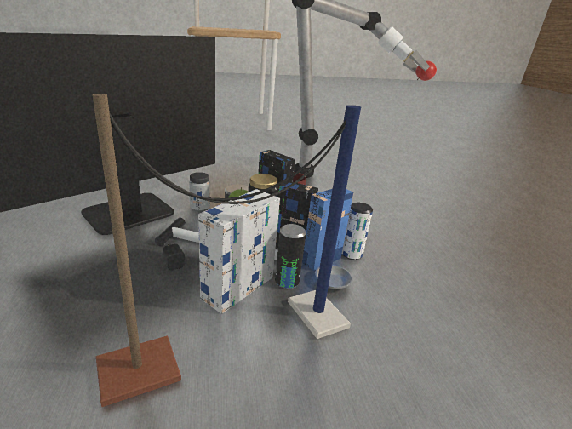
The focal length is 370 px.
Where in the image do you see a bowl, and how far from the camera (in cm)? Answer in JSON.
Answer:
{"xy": [338, 277], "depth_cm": 84.0}

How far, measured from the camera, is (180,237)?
91.1 centimetres

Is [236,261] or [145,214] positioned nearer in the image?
[236,261]

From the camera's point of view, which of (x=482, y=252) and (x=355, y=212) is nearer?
(x=355, y=212)

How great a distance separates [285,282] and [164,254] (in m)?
0.275

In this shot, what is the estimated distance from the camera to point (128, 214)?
0.984m

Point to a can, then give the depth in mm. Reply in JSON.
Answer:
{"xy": [357, 231], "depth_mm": 878}

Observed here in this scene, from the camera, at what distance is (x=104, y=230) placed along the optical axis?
0.906 meters

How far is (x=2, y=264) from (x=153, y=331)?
41.7 centimetres

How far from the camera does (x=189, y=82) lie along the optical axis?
3.258 ft

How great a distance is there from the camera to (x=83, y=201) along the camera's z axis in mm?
1054

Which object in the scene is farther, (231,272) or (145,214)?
(145,214)

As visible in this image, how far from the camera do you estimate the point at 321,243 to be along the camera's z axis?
83.3cm

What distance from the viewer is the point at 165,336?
0.618 meters

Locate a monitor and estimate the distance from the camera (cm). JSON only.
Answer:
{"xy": [56, 118], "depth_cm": 79.1}

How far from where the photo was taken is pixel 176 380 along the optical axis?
55.7 cm

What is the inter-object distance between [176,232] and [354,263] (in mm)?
446

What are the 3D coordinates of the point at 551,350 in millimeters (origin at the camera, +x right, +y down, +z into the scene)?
(480, 247, 720)

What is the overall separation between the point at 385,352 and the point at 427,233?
19.74 inches

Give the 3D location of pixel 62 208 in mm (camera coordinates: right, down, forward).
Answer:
(-644, -18, 1005)

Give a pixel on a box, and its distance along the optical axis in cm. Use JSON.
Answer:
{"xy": [319, 227], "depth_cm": 80.9}
